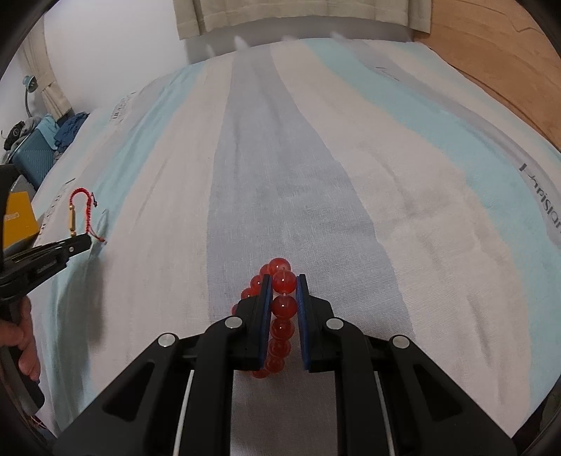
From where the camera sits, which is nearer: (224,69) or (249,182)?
(249,182)

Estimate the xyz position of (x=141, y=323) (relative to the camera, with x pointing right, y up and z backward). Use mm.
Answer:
(-127, -83, -145)

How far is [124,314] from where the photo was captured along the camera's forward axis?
149 mm

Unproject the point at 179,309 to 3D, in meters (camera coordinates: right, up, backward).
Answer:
(-0.088, -0.067, -0.152)

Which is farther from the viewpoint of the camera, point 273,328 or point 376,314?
point 376,314

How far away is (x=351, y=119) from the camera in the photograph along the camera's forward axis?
0.30 metres

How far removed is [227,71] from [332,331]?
2.650 feet

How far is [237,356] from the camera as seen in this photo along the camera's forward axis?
63mm

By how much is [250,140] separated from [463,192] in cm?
28.6

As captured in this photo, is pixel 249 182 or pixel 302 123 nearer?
pixel 249 182

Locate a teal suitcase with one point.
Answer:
[31,161]

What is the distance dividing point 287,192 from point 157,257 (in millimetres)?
145

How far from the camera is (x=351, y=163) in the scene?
0.748ft

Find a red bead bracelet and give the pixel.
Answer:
[282,309]

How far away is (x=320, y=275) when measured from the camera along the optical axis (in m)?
0.16

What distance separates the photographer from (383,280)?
15.0 cm

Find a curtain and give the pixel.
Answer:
(280,13)

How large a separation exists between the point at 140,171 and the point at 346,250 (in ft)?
1.10

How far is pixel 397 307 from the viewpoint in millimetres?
136

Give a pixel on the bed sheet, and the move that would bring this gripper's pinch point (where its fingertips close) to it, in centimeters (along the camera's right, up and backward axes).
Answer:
(280,158), offset (-0.8, 12.0, -11.9)

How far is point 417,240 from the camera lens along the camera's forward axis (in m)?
0.16
